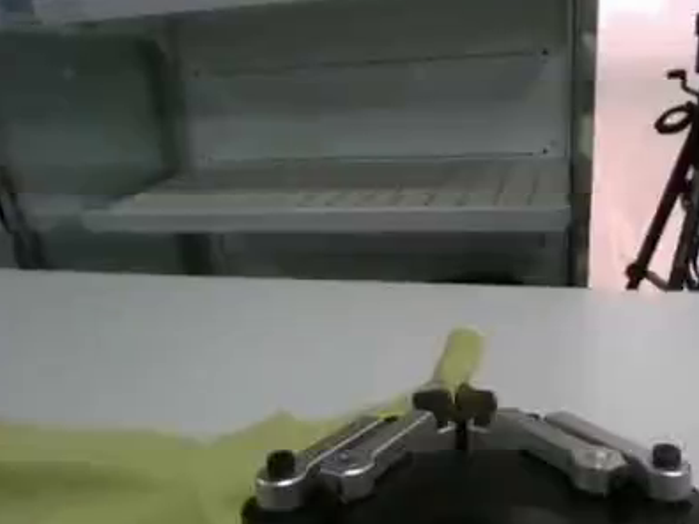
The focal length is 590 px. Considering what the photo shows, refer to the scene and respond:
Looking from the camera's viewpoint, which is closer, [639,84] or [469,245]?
[639,84]

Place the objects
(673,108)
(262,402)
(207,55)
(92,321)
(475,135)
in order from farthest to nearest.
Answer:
(207,55)
(475,135)
(673,108)
(92,321)
(262,402)

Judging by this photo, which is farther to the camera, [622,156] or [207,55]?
[207,55]

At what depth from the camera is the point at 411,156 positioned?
1295mm

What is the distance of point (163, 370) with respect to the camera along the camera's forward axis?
1.436 ft

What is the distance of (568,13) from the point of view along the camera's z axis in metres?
1.08

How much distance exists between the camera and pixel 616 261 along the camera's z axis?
1226 mm

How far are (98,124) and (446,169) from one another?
2.291 feet

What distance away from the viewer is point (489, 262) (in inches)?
50.19

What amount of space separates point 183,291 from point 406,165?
0.75m

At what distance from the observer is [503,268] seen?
126.6cm

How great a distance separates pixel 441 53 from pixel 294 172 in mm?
397

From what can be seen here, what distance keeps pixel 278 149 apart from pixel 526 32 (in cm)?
60.8

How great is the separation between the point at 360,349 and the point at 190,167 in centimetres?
115.7

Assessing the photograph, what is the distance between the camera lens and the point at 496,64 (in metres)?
1.17

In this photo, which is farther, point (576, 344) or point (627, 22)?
point (627, 22)

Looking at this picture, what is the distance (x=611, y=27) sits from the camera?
108.9 centimetres

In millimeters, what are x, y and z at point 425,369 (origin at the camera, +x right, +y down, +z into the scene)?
(51, 71, 388)

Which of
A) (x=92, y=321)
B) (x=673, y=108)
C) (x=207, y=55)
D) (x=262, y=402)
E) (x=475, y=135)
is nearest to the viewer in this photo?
(x=262, y=402)

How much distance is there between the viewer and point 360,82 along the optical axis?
1.28m

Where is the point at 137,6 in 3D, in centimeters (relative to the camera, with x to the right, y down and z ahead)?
(-33.4, -40.8, 100.5)

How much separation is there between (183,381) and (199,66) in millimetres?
1130

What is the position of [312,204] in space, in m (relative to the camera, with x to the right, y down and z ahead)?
(-0.061, -0.101, 1.065)
